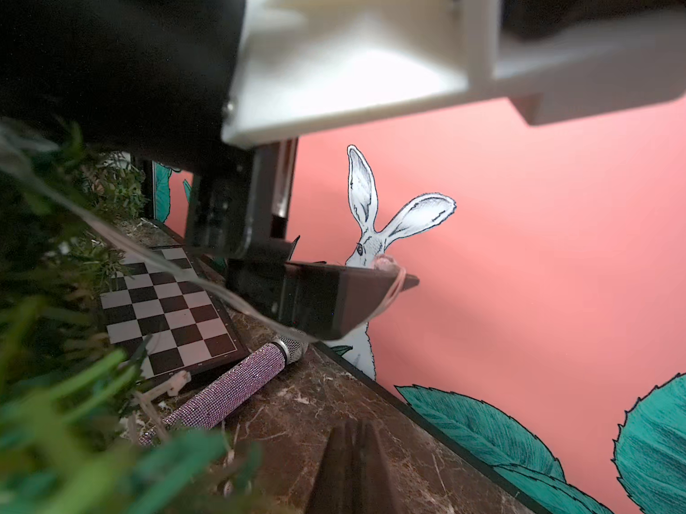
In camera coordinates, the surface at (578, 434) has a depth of 36.0 cm.
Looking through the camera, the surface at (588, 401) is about 34.7 cm away.
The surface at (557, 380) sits 35.9 cm from the camera.
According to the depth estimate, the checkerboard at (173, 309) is 43.4 cm from the camera.
